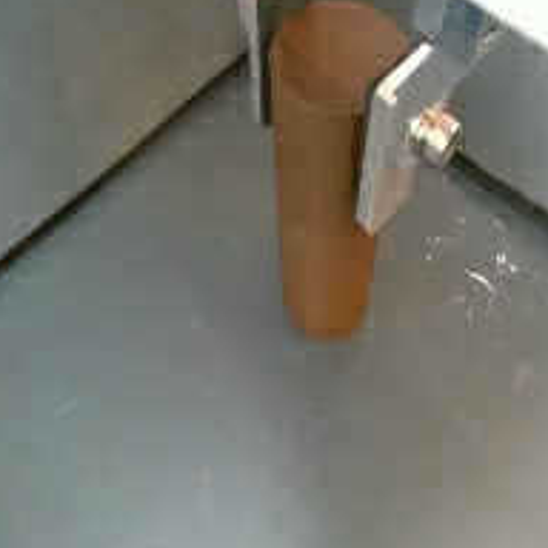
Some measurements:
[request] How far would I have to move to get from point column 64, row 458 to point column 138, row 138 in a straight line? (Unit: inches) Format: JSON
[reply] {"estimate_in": 5.2}
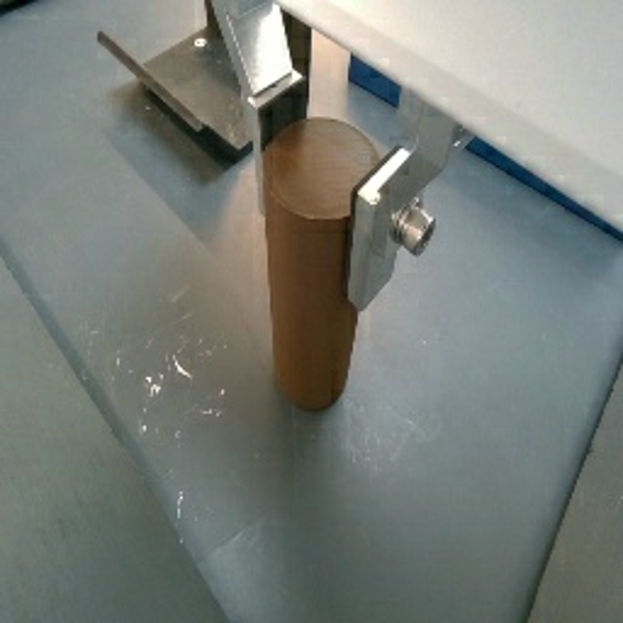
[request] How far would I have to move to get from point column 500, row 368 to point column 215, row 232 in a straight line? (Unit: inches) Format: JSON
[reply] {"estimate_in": 7.2}
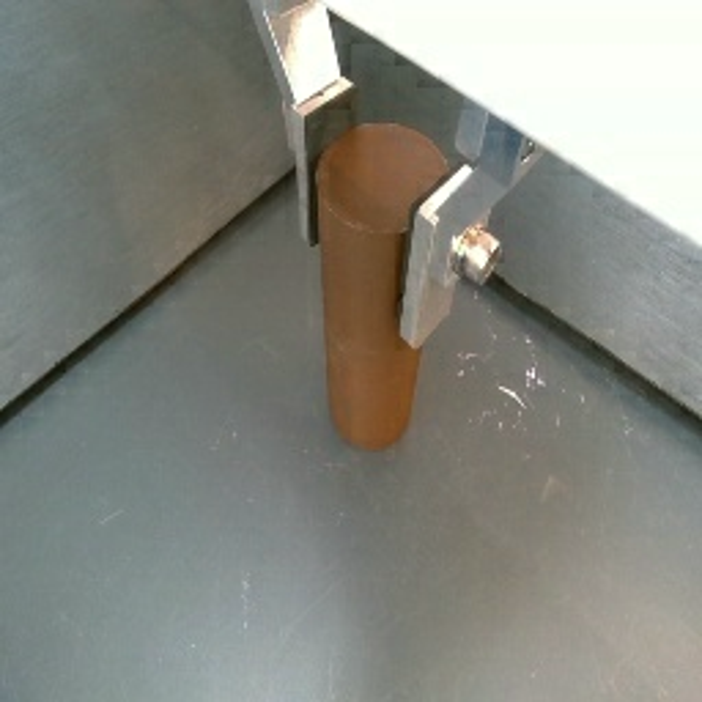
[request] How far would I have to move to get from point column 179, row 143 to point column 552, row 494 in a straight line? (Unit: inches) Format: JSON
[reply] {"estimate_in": 9.4}
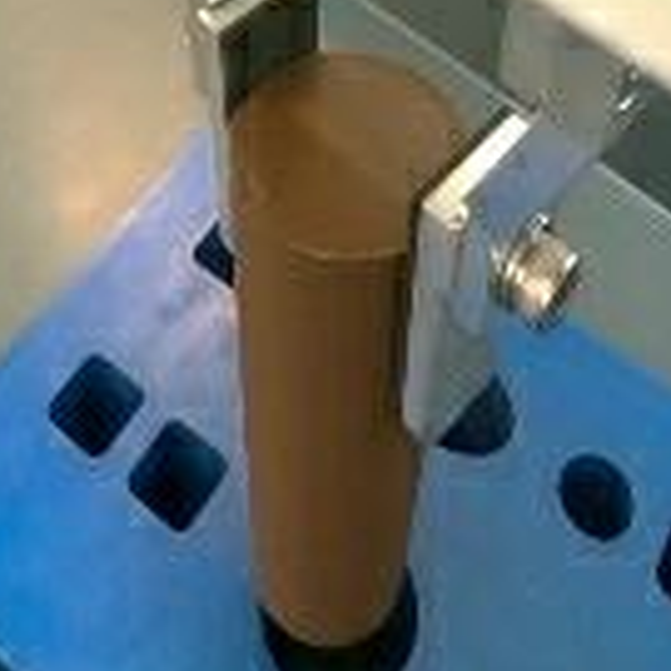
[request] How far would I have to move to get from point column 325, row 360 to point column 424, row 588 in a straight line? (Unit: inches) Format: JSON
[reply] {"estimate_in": 3.9}
